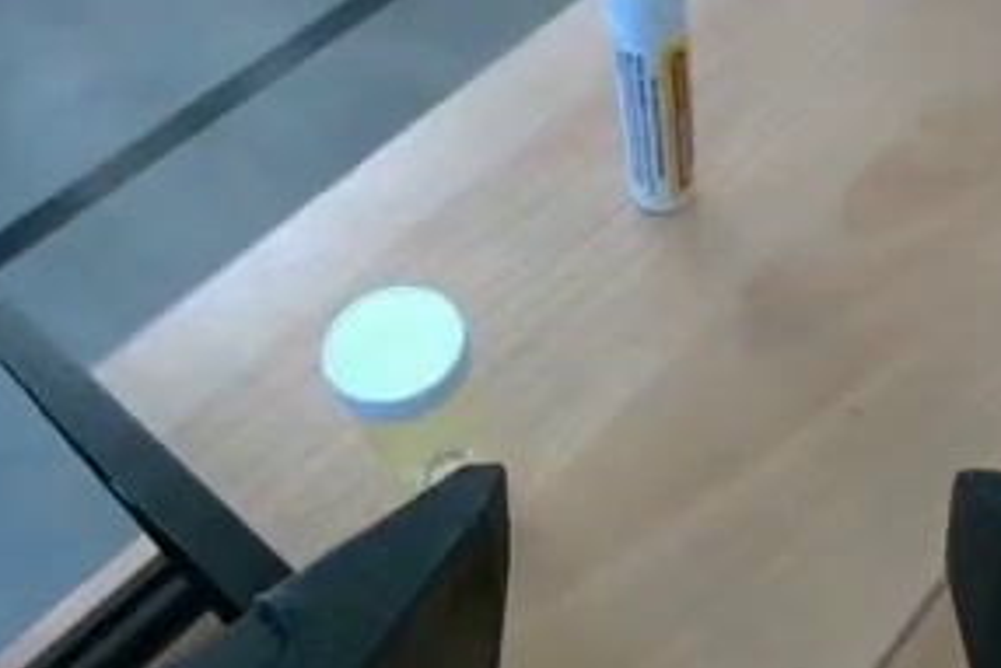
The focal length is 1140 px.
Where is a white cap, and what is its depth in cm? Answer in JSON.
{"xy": [397, 347], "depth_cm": 20.6}
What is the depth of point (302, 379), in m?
0.280
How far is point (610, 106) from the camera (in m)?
0.333
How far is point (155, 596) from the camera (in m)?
0.395
